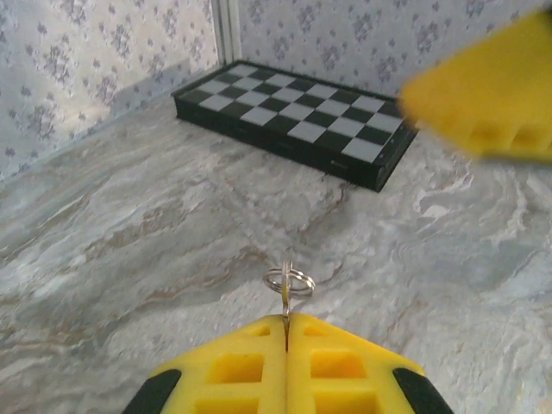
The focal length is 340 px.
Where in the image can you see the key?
(286, 297)

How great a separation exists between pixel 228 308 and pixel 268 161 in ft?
0.755

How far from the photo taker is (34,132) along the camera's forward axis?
0.486m

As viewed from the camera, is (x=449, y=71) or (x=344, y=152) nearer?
(x=449, y=71)

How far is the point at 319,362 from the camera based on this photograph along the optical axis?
7.0 centimetres

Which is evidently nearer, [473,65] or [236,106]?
[473,65]

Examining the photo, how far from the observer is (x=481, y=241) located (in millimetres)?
369

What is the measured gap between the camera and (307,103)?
0.513 m

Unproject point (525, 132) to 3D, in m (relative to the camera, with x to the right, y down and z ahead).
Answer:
(0.078, -0.024, 0.106)

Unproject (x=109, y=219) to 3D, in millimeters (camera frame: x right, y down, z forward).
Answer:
(-201, 14, 395)

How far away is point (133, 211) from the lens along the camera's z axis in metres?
0.403

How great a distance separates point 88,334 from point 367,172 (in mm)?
337

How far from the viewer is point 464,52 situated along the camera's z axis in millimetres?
121

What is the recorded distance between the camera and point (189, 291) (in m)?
0.325

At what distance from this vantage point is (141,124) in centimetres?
55.1

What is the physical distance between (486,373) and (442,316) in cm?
5.3

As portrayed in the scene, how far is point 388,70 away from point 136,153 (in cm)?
47.4

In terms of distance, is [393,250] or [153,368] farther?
[393,250]
